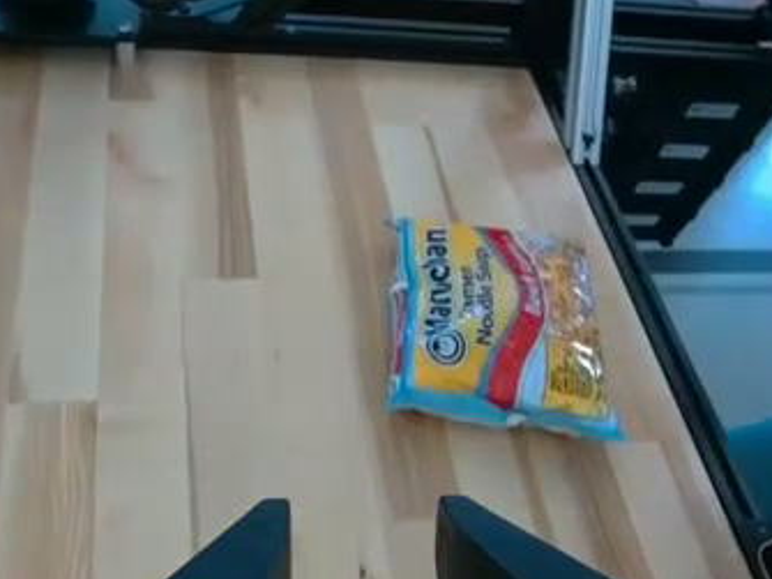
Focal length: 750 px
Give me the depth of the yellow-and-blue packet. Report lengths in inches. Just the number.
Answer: 15.1
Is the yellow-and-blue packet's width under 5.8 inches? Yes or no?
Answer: Yes.
